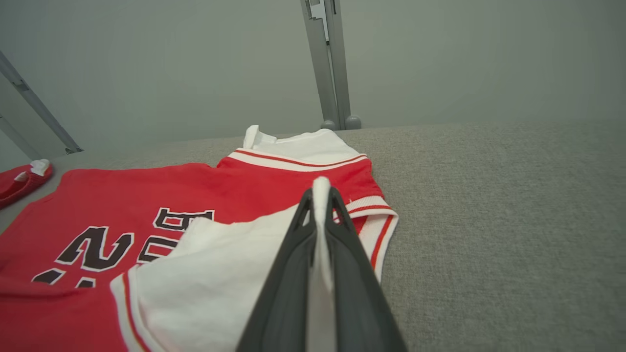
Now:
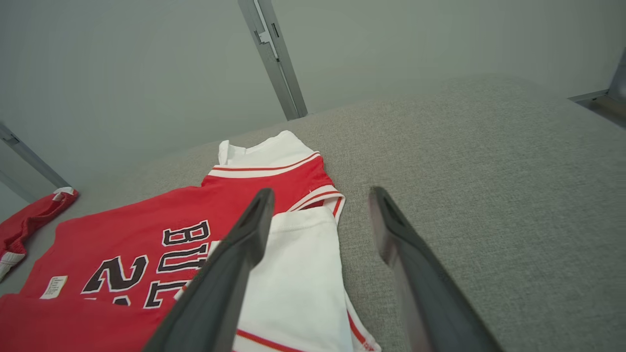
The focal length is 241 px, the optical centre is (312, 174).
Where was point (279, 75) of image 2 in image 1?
[326, 63]
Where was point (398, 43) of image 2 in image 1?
[495, 47]
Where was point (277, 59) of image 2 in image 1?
[326, 42]
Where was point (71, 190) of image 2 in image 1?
[46, 168]
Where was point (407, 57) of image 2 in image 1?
[500, 68]
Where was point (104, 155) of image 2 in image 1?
[114, 120]
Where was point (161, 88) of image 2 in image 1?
[182, 55]
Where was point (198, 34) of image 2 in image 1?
out of view
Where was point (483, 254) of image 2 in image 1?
out of view
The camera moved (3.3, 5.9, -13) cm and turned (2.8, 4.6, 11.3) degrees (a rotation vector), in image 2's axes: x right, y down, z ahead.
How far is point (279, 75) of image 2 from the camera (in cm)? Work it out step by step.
Match in image 1: (326, 63)
Lens distortion: small
With the camera's turn undone = (326, 63) rotated by (-2.8, -4.6, -11.3) degrees = (286, 78)
Parallax in x = 286 - 279 = 7 px, too small to triangulate
Depth by eye ~ 65.5 cm
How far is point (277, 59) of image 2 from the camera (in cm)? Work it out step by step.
Match in image 1: (326, 42)
Lens distortion: small
With the camera's turn undone = (326, 42) rotated by (-2.8, -4.6, -11.3) degrees = (282, 58)
Parallax in x = 282 - 277 = 5 px, too small to triangulate
Depth by eye ~ 63.3 cm
